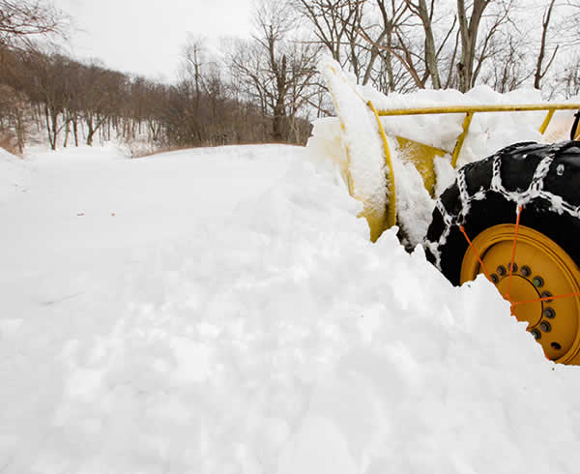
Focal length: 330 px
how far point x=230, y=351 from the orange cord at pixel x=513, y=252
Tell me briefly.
My estimate is 4.6 feet.
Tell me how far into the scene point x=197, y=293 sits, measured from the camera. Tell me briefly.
Approximately 5.6 feet.
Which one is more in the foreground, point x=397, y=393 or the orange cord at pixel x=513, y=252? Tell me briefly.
That's point x=397, y=393.
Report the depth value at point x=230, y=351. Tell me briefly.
It's 4.6 feet away.
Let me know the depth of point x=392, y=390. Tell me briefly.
That's 4.0 feet.
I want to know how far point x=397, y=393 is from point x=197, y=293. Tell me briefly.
Estimated: 3.5 feet.
